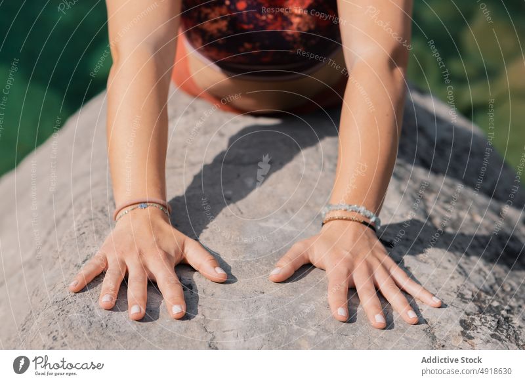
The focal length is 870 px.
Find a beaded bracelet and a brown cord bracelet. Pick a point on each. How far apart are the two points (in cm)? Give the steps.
Beaded bracelet: pixel (354, 209), depth ≈ 103.6 cm
Brown cord bracelet: pixel (350, 219), depth ≈ 103.0 cm
Difference across the image ≈ 1.3 cm
Depth difference = 103.6 - 103.0 = 0.6 cm
Total distance = √(difference across the image² + depth difference²) = √(1.3² + 0.6²) = 1.4 cm
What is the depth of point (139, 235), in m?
0.99
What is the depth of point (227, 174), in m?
1.20
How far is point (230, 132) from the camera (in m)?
1.29
